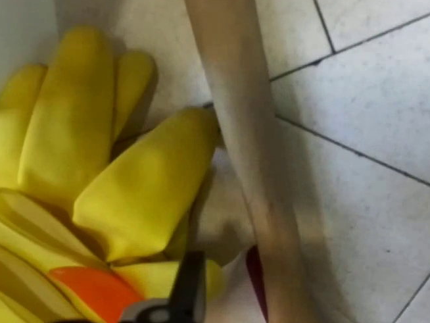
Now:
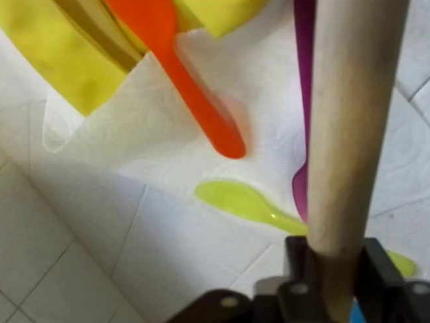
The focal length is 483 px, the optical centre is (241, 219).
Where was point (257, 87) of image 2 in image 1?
out of view
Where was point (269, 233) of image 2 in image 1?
out of view
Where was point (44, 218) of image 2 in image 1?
out of view
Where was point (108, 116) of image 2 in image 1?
out of view
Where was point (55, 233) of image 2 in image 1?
out of view
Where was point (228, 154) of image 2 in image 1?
out of view
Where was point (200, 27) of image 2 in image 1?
hidden
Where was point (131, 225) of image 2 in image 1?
out of view
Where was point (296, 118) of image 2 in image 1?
out of view
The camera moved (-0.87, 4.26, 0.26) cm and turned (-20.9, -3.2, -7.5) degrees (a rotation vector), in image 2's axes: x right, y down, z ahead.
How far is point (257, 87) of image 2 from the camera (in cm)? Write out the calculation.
In image 1: out of view, so can't triangulate
Depth by eye ≈ 27.3 cm
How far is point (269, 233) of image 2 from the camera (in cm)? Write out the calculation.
In image 1: out of view, so can't triangulate
Depth by eye ≈ 37.0 cm
